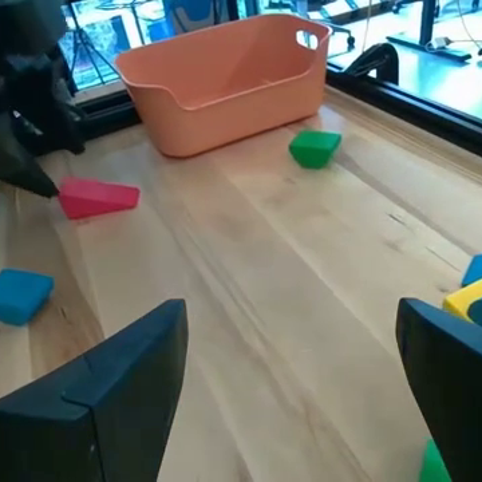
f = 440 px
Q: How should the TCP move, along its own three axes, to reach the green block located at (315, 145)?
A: 3.8 cm to the right; 0.3 cm up; 27.5 cm forward.
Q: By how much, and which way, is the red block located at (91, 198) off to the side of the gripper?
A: 14.7 cm to the left.
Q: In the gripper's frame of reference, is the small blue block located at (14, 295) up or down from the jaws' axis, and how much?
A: 7.2 cm down.
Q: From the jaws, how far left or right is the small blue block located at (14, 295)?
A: 16.3 cm to the left.
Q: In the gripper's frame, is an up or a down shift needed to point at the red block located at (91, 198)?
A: Down.
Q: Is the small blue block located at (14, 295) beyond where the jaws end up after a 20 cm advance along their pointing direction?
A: No.
